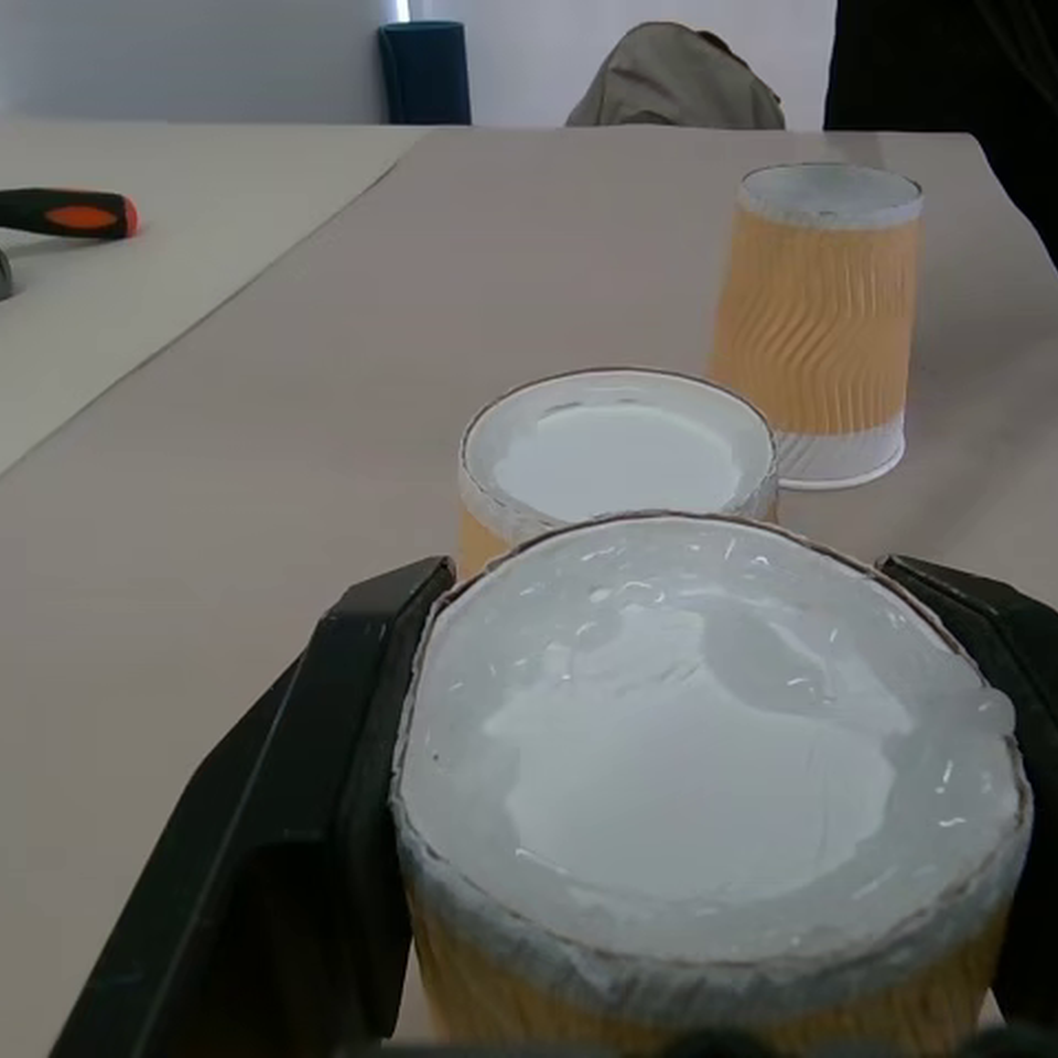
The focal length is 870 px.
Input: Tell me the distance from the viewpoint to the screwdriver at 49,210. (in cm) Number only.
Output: 45.6
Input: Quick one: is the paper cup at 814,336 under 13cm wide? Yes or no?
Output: yes
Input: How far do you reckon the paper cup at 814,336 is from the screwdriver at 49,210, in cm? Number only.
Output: 42.5
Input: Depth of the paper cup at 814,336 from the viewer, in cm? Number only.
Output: 24.8
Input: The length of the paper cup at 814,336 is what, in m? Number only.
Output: 0.097
